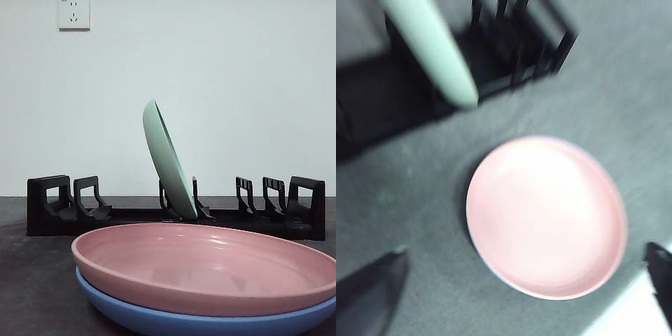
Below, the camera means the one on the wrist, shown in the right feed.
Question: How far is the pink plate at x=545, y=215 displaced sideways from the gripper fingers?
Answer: 2.2 cm to the right or so.

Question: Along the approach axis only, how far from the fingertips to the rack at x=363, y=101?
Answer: The rack at x=363, y=101 is 31.6 cm ahead.

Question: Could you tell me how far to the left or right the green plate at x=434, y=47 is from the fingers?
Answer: Just about 8.2 cm to the left.

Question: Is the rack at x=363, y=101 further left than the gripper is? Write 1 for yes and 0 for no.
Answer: 1

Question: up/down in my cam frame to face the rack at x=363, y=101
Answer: Move the hand up.

